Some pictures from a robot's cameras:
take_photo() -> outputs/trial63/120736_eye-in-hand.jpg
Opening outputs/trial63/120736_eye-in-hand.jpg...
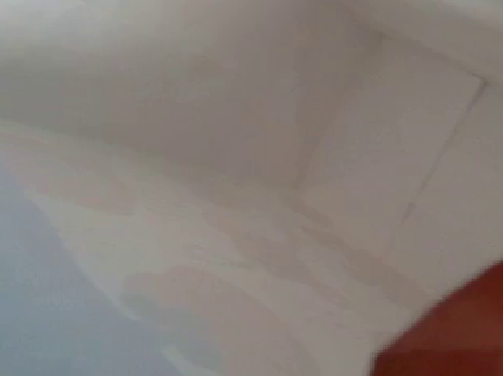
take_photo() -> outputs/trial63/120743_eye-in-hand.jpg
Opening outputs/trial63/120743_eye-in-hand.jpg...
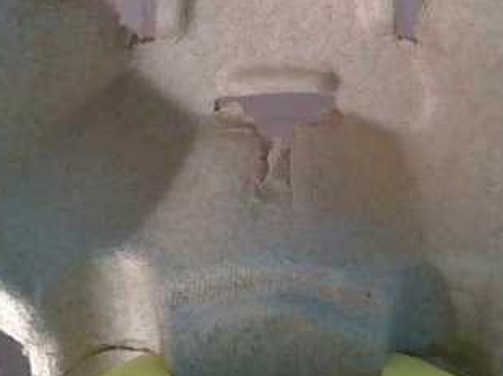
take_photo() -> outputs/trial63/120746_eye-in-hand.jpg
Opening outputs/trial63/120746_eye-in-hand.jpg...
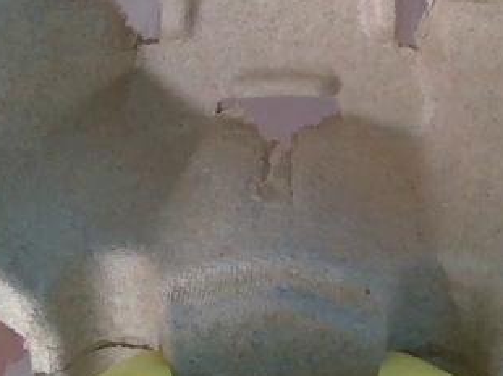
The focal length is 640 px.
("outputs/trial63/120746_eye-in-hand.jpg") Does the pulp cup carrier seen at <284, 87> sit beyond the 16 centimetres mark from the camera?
no
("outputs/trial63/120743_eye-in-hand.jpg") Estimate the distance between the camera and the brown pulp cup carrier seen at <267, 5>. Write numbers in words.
eleven centimetres
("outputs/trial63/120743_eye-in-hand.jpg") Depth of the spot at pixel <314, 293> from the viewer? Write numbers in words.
eight centimetres
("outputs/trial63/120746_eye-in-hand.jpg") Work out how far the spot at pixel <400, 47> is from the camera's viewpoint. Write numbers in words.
eleven centimetres
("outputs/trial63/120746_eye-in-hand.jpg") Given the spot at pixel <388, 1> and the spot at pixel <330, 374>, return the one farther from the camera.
the spot at pixel <388, 1>
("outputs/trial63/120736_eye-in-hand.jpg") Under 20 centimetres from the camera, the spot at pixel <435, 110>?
no
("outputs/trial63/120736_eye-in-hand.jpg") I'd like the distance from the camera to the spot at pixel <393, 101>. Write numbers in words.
thirty-six centimetres
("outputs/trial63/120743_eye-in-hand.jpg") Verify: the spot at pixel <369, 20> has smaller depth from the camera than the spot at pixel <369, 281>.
no
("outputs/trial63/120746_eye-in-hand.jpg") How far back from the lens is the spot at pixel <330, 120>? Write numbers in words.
eleven centimetres
